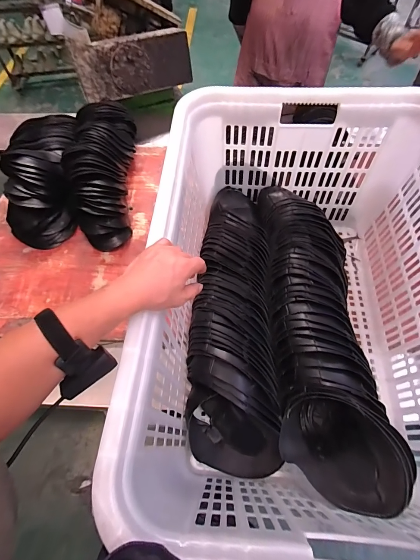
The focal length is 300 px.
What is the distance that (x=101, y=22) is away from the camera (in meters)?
1.317

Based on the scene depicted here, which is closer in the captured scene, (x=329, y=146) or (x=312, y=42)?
(x=329, y=146)

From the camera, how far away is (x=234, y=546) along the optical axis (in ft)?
0.989

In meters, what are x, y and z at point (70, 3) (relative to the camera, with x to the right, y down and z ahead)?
(-0.613, -1.211, 1.302)

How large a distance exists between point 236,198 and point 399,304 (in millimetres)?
495

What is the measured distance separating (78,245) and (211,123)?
54.8 centimetres

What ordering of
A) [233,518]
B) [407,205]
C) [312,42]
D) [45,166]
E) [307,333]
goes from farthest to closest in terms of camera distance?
[312,42], [45,166], [407,205], [307,333], [233,518]

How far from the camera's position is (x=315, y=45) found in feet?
3.588

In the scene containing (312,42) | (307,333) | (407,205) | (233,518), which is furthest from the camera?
(312,42)

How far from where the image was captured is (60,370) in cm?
32.5

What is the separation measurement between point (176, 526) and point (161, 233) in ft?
1.241

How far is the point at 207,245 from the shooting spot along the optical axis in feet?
2.570

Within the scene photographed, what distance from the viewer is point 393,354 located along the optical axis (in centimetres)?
71.4

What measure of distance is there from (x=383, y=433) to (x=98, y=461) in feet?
1.486

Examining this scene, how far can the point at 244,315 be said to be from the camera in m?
0.659

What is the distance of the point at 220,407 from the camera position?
0.661 metres

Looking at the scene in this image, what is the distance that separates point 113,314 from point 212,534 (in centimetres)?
26.7

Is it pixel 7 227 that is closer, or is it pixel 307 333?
pixel 307 333

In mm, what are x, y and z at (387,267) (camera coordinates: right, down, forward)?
(461, -32, 772)

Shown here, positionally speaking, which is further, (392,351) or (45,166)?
(45,166)

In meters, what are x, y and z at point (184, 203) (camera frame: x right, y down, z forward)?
(-0.051, -0.155, 0.606)

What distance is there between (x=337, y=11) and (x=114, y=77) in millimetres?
839

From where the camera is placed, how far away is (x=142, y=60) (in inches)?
47.05
